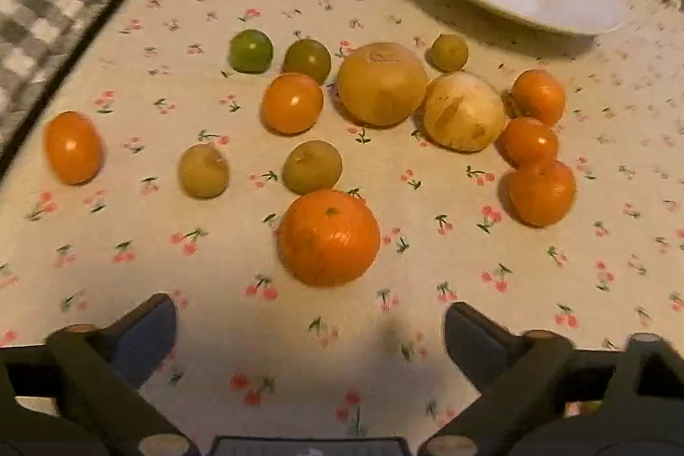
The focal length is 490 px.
Measure the width of the large yellow-orange fruit at pixel (380,81) from the image. [meters] Roughly is fine. Answer: 0.05 metres
